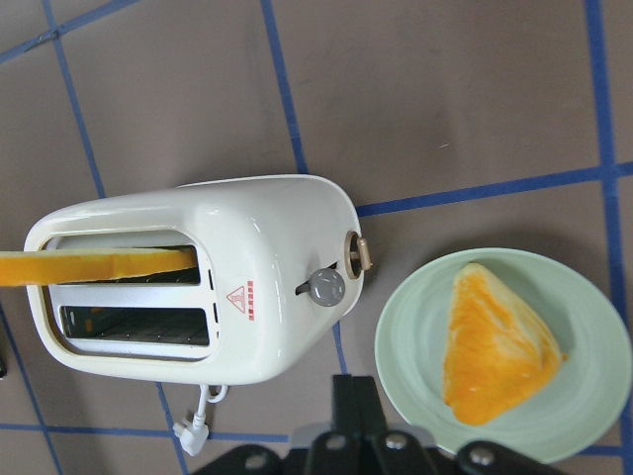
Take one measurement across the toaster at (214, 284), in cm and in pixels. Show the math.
True size ≈ 26.2 cm
Edge pixels: (31, 306), (368, 266)
Size in pixels = sqrt((368 - 31)^2 + (306 - 266)^2) = 339 px
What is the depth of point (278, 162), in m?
0.427
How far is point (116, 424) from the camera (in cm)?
60.4
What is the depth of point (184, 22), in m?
0.423
